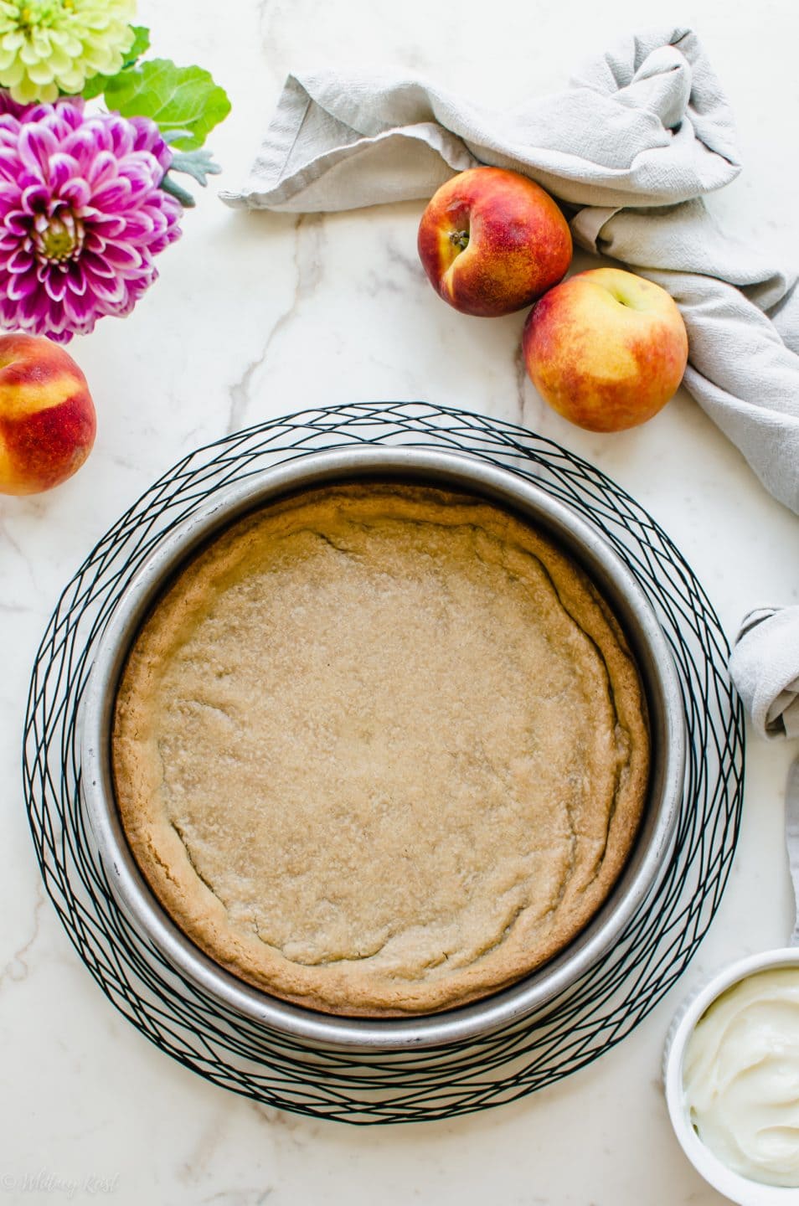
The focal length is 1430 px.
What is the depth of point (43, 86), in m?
0.520
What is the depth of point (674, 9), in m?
0.665
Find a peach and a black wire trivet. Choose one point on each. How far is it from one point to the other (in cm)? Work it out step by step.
Peach: at (606, 348), depth ≈ 59.4 cm
Black wire trivet: at (399, 1069), depth ≈ 63.2 cm
Offset in the image plane ≈ 32.4 cm
Depth offset = 63.2 - 59.4 = 3.8 cm
Distance = sqrt(offset in the image plane^2 + depth offset^2) = sqrt(32.4^2 + 3.8^2) = 32.6 cm
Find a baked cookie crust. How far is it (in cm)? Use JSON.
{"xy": [380, 750], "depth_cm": 62.7}
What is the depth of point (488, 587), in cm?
63.6
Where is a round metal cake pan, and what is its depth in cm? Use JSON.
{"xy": [607, 586], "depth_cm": 60.7}
